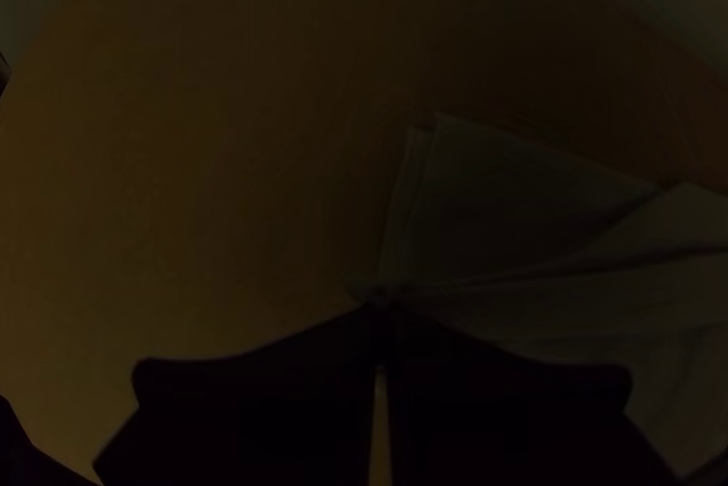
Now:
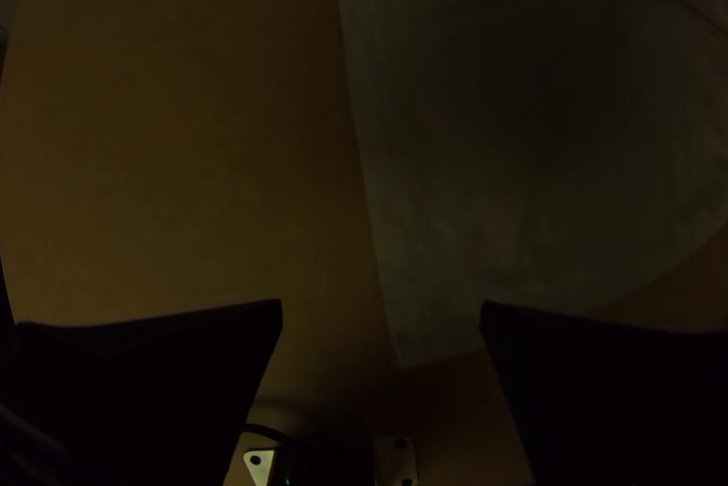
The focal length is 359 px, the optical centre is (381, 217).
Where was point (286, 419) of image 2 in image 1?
out of view
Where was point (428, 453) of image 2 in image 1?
out of view
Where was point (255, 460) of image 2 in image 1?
out of view
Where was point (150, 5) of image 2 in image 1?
[123, 323]
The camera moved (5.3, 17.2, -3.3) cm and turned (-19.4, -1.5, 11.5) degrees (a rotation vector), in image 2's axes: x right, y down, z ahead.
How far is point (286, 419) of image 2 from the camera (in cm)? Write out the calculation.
Same point in image 1: out of view, so can't triangulate
Depth ≈ 19.3 cm
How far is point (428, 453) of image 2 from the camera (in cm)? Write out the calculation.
Same point in image 1: out of view, so can't triangulate
Depth ≈ 20.4 cm
